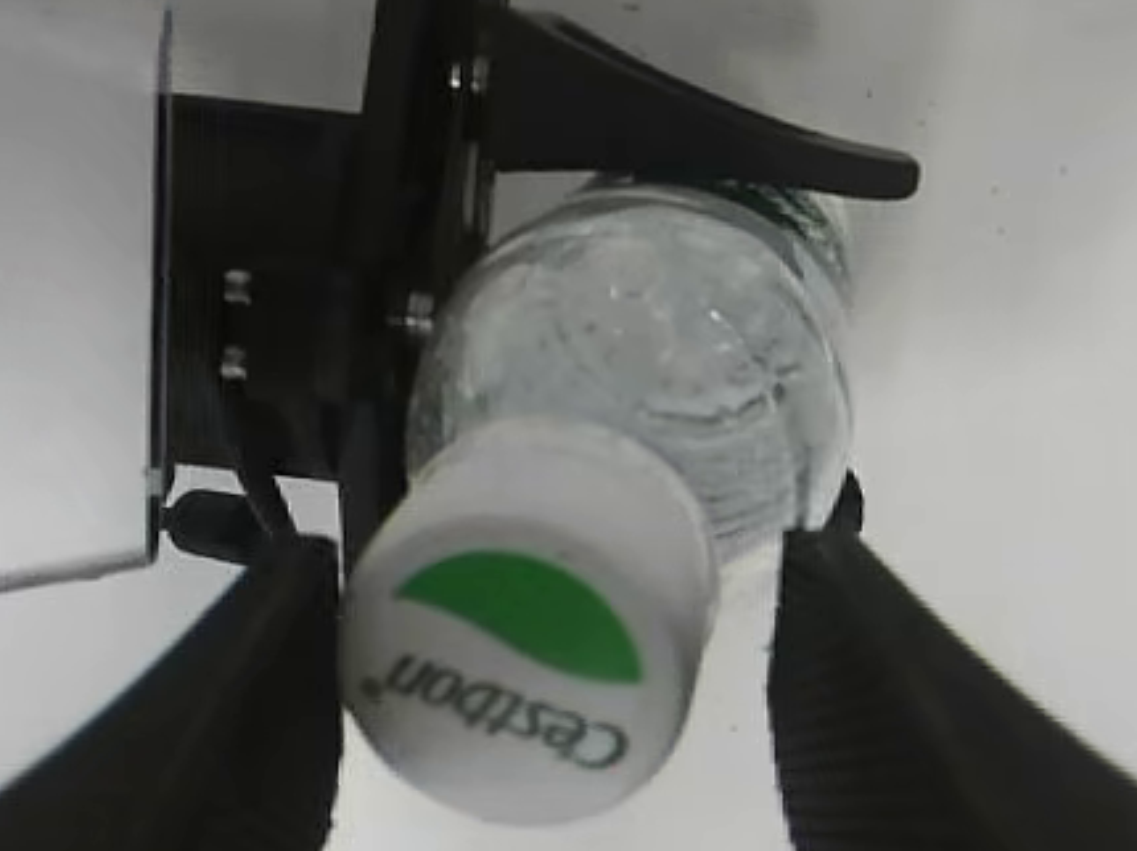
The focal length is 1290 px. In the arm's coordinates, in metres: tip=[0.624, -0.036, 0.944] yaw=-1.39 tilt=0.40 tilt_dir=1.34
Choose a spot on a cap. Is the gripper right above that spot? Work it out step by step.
Cap: at (522, 659)
Spot straight below the gripper: (562, 628)
Error right in the picture ≈ 0.004 m
Error up in the picture ≈ 0.008 m, after correcting for the viewing angle (in raw pixels, the point is below the landing spot)
Picture right, in the arm's axes = (cos(yaw), sin(yaw)) = (cos(-1.39), sin(-1.39)) = (0.180, -0.984)
Picture up, in the arm's axes = (-sin(yaw), cos(yaw)) = (0.984, 0.180)
Move = error right × picture right + error up × picture up = 0.004 × (0.180, -0.984) + 0.008 × (0.984, 0.180) = (0.009, -0.002) m
New position = tip + move = (0.624, -0.036) + (0.009, -0.002) = (0.633, -0.038) m
Length of the move = √(0.009² + (-0.002)²) = 0.009 m
Lined up (within 0.02 m)? 0.009 < 0.02, so yes
